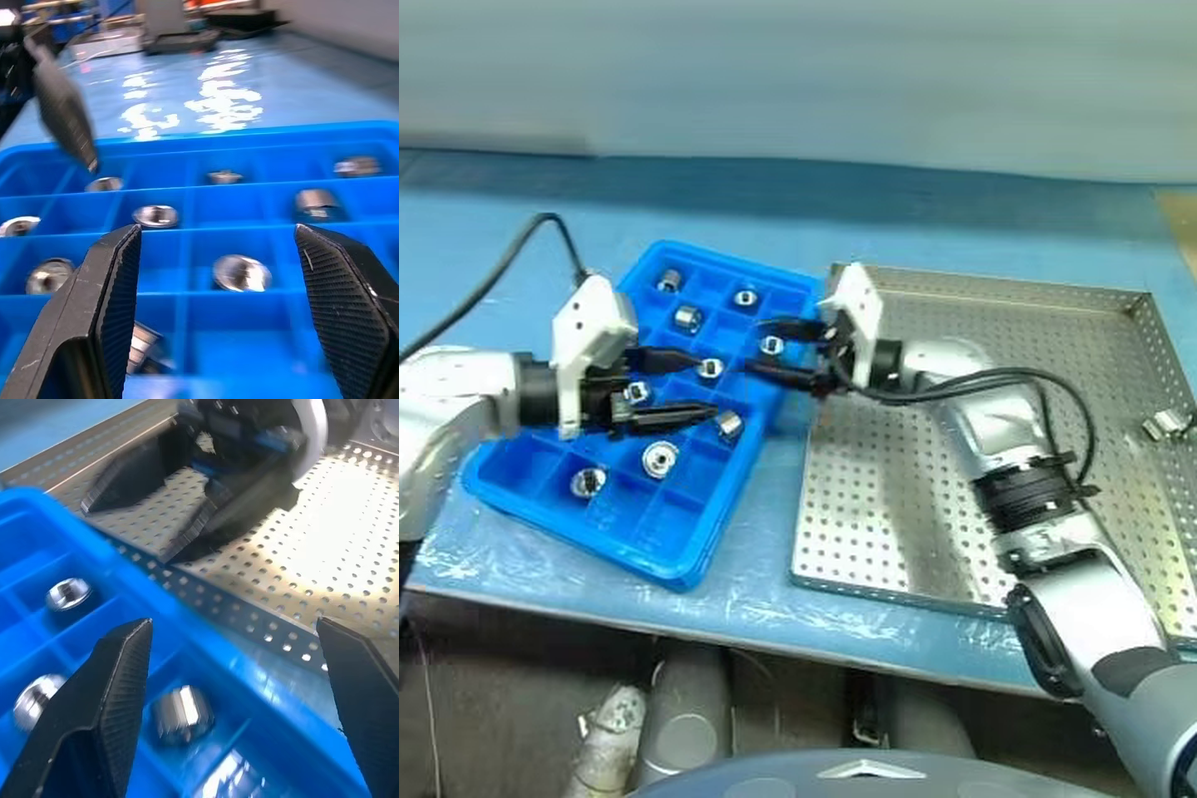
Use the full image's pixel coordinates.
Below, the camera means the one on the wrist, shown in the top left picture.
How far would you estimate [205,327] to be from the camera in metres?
0.169

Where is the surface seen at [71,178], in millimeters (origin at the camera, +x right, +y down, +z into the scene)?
(-107, -18, 266)

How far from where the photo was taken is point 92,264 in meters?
0.073

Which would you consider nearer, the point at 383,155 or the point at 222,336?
the point at 222,336

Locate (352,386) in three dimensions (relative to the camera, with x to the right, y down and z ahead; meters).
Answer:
(0.033, 0.040, 0.072)

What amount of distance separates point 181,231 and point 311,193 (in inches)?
3.66

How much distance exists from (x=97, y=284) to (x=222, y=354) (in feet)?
0.372

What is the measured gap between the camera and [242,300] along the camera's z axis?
0.165 meters

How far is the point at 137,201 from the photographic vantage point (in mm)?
242

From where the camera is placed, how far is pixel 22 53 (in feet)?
0.429

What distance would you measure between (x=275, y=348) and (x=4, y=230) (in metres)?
0.196

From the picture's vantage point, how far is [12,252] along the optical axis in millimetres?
214

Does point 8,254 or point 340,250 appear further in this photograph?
point 8,254

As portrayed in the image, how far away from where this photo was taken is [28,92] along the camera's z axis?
0.140 metres

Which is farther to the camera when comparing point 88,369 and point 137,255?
point 137,255

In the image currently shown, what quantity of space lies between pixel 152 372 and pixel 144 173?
16.5 centimetres

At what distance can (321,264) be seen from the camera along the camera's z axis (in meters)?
0.088
